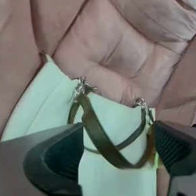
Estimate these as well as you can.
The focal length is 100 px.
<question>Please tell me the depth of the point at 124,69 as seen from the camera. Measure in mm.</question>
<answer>276 millimeters.</answer>
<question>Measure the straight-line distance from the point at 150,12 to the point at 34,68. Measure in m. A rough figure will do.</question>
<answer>0.30 meters.</answer>
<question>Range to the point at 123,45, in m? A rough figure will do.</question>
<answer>0.24 meters.</answer>
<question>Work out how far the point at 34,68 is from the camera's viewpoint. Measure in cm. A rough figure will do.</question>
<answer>19 centimeters.</answer>
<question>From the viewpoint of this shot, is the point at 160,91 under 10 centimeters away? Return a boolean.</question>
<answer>False</answer>
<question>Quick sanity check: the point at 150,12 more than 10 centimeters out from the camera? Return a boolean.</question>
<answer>True</answer>
